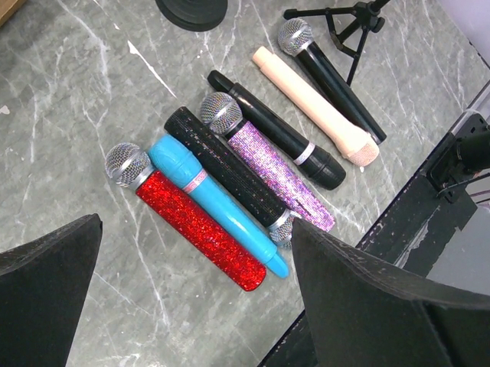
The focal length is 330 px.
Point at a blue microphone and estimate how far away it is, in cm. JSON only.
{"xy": [214, 202], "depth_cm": 40.2}
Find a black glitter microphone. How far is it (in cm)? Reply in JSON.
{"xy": [223, 164], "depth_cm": 41.4}
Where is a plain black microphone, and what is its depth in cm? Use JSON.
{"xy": [276, 130], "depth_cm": 45.2}
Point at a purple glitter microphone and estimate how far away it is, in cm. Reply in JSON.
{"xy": [276, 176], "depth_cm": 43.4}
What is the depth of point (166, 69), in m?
0.45
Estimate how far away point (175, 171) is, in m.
0.39
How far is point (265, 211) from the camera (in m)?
0.42
